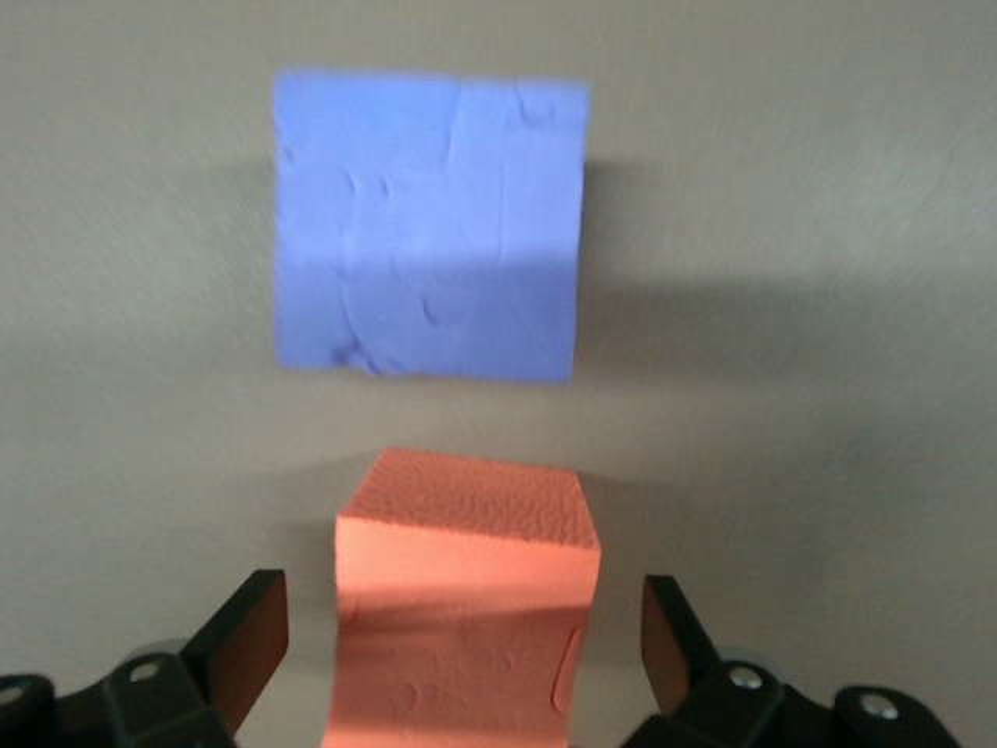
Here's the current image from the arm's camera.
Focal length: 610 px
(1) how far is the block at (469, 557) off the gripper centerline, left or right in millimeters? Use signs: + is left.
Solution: -3
